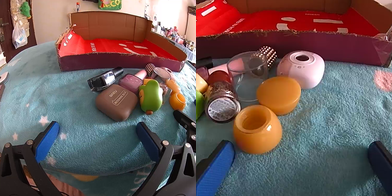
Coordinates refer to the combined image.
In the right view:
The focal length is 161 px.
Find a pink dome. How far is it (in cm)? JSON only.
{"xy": [301, 68], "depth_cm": 14.6}
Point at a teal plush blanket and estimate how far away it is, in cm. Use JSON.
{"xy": [353, 114], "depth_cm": 13.3}
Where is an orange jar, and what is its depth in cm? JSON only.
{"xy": [258, 129], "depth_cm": 9.9}
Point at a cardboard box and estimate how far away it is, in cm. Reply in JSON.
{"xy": [274, 41], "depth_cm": 17.4}
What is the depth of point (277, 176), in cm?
9.2
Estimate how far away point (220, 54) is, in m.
0.196
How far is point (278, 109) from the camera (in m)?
0.122
